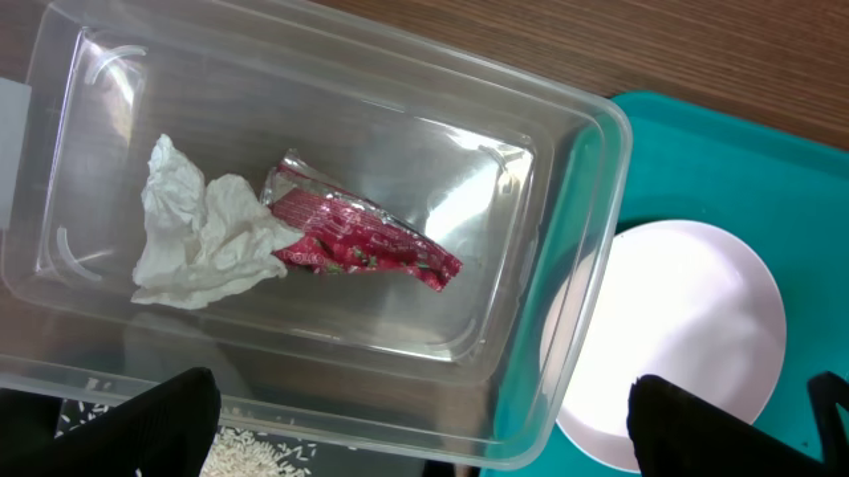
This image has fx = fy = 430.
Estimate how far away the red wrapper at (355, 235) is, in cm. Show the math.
Actual size ≈ 5.0 cm
Edge pixels: (331, 272), (376, 205)
Size in the image = √((376 - 331)² + (272 - 205)²) = 81 px
Distance from the camera = focal length · actual size / size in the image = 430 · 5.0 / 81 = 26.5 cm
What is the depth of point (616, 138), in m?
0.20
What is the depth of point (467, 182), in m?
0.30
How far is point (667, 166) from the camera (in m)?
0.31
